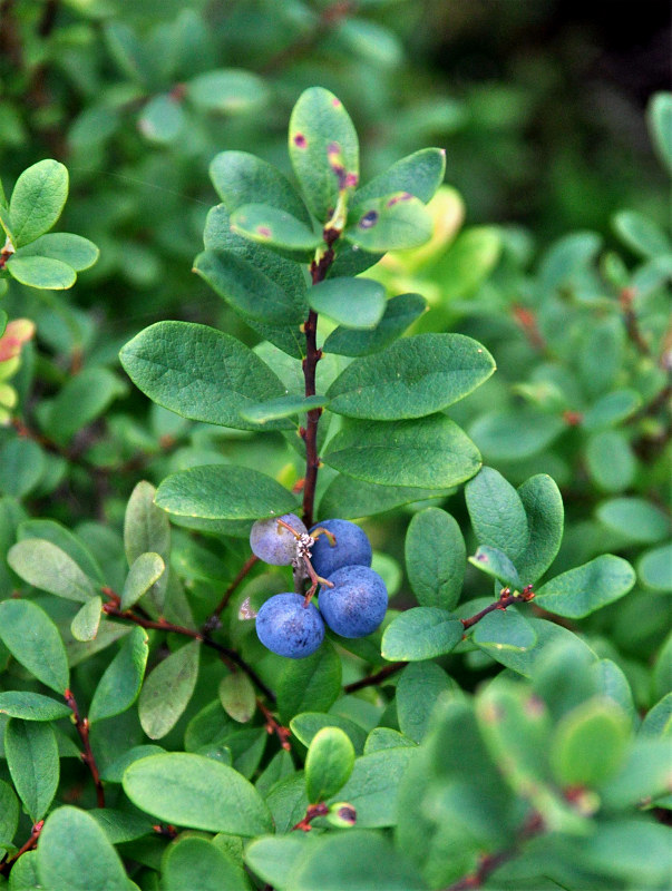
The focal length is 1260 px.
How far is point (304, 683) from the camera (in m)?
0.148
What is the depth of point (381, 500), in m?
0.152
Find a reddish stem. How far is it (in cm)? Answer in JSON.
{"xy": [186, 633], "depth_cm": 15.5}
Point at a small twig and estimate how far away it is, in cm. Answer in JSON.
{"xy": [466, 623], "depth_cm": 14.3}
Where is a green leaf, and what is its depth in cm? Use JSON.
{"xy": [411, 377], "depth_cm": 13.9}
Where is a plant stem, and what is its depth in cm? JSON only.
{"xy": [311, 380], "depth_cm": 14.1}
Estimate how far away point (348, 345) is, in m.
0.136
